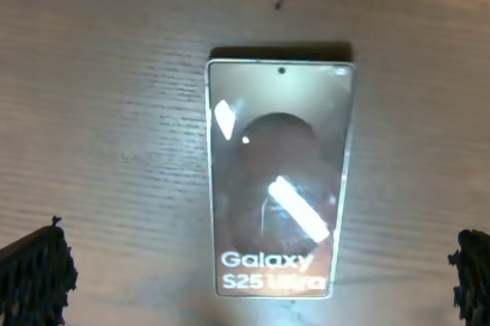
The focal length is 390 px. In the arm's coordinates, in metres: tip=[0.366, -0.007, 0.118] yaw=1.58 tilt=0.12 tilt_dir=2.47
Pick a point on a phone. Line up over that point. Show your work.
Phone: pixel (279, 102)
Where the gripper would land: (255, 99)
Offset right in the picture: about 0.012 m
Offset up in the picture: about -0.001 m
Picture right, in the arm's axes = (cos(yaw), sin(yaw)) = (cos(1.58), sin(1.58)) = (-0.009, 1.000)
Picture up, in the arm's axes = (-sin(yaw), cos(yaw)) = (-1.000, -0.009)
Move = offset right * picture right + offset up * picture up = 0.012 * (-0.009, 1.000) + (-0.001) * (-1.000, -0.009) = (0.001, 0.012) m
New position = tip + move = (0.366, -0.007) + (0.001, 0.012) = (0.367, 0.005) m
Length of the move = sqrt(0.001^2 + 0.012^2) = 0.012 m
Lined up before the move (within 0.02 m)? 0.012 < 0.02, so yes
